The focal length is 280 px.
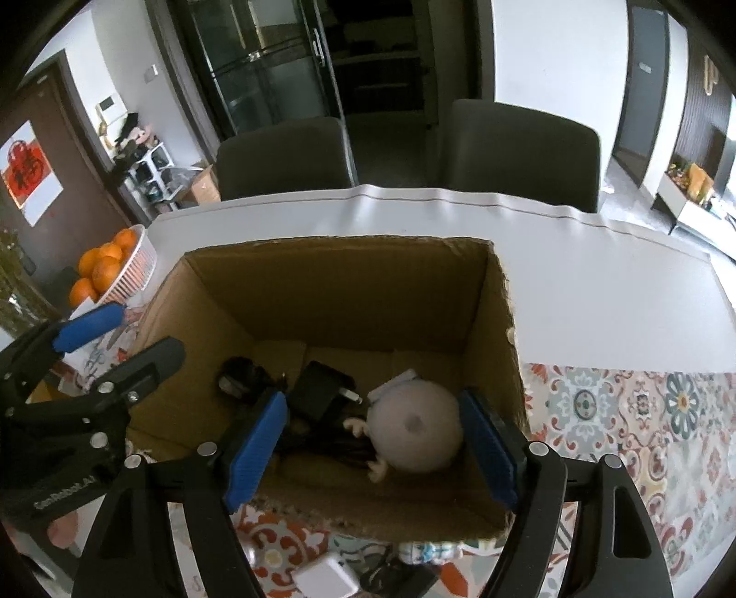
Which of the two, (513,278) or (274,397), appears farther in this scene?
(513,278)

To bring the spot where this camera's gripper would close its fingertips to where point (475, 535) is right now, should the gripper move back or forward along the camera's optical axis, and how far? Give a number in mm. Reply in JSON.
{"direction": "back", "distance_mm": 51}

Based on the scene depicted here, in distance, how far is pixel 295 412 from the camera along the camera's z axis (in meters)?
0.240

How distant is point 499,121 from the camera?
0.453 m

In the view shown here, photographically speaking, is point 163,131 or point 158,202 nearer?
point 163,131

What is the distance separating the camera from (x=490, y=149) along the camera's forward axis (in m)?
0.498

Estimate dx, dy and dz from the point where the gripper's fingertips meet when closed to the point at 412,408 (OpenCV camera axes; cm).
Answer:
(2.7, 2.7, 5.9)

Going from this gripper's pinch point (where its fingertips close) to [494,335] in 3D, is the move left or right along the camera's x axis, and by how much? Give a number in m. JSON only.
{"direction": "right", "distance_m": 0.065}

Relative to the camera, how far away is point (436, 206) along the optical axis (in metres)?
0.416

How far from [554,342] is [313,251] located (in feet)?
0.868

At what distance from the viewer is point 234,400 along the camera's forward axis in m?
0.266

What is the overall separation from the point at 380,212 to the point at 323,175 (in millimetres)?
182

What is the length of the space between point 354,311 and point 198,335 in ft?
0.467

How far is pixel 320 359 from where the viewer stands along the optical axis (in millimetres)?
288

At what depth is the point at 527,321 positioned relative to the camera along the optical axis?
0.938 ft

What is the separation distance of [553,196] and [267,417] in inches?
26.41

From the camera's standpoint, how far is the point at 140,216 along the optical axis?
1415mm

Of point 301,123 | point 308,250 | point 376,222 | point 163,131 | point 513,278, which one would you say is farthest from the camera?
point 163,131

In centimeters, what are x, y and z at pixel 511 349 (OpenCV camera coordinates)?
(6.1, 1.4, 11.2)

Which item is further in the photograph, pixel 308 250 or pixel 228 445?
pixel 308 250

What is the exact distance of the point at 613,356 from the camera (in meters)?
0.240

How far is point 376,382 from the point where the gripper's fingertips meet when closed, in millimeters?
141

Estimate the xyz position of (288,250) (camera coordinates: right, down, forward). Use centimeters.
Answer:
(-5.4, -4.4, 17.6)

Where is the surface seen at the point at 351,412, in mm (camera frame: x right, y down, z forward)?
(-19, 87, 248)

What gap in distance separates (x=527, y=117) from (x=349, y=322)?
582 mm

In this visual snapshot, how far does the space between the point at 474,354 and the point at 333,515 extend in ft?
0.504

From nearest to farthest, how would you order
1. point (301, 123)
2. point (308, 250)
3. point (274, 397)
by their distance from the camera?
point (274, 397), point (308, 250), point (301, 123)
